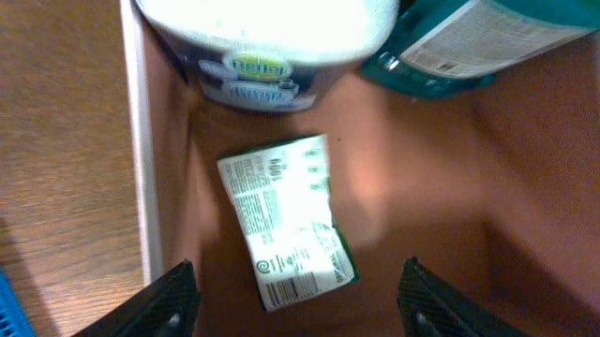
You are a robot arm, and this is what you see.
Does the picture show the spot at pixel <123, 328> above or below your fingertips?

below

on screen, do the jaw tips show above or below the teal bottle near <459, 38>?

below

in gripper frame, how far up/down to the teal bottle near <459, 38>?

up by 66 millimetres

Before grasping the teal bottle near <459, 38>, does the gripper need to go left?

no

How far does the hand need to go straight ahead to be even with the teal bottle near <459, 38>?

about 69 millimetres

